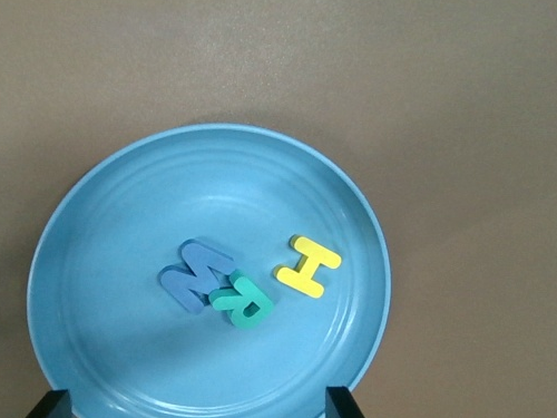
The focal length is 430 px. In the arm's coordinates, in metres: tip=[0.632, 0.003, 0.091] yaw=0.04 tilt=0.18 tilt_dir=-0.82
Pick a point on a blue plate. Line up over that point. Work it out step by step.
Blue plate: pixel (149, 369)
Where the gripper would land: (190, 305)
Error right in the picture ≈ -0.026 m
Error up in the picture ≈ -0.042 m
Picture right, in the arm's axes = (cos(yaw), sin(yaw)) = (cos(0.04), sin(0.04)) = (0.999, 0.040)
Picture up, in the arm's axes = (-sin(yaw), cos(yaw)) = (-0.040, 0.999)
Move = error right × picture right + error up × picture up = -0.026 × (0.999, 0.040) + (-0.042) × (-0.040, 0.999) = (-0.024, -0.043) m
Target = tip + move = (0.632, 0.003) + (-0.024, -0.043) = (0.608, -0.040) m
Distance to move = √((-0.024)² + (-0.043)²) = 0.049 m
Lined up already (within 0.02 m)? 0.049 ≥ 0.02, so no
